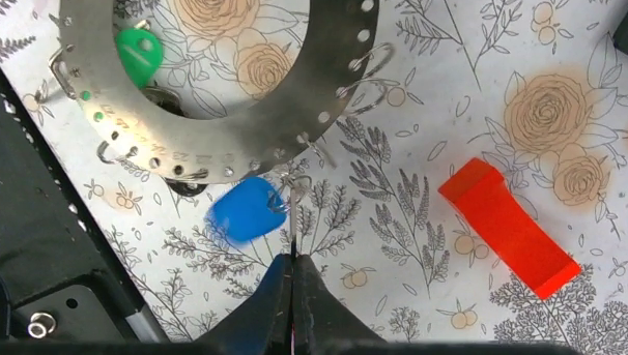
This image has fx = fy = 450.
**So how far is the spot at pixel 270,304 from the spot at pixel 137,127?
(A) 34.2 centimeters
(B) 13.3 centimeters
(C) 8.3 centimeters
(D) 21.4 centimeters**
(B)

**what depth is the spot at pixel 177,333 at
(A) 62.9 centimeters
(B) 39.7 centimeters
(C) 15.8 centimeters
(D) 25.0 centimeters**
(D)

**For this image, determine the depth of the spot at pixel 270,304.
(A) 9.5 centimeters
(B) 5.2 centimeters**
(A)

